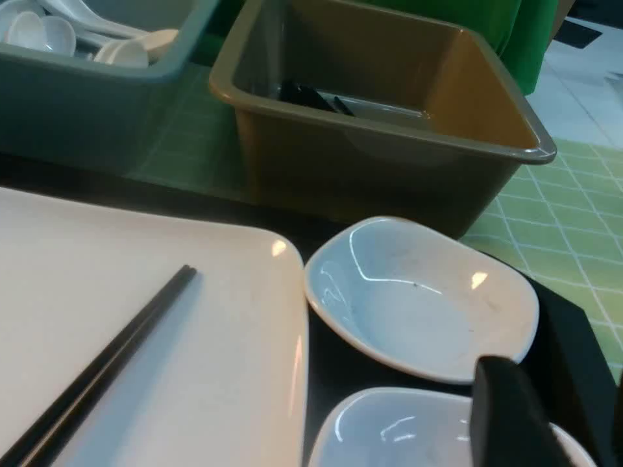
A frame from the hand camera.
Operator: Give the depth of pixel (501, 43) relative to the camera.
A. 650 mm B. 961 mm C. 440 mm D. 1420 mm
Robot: A.
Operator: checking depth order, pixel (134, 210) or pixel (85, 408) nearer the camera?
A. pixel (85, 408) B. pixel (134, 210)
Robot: A.
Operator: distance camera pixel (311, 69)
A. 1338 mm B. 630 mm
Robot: B.
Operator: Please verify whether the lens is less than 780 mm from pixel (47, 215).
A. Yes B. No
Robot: A.
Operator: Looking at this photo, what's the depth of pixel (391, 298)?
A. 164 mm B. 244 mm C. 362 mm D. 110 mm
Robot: C.
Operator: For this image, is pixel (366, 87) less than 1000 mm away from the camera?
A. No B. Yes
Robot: B.
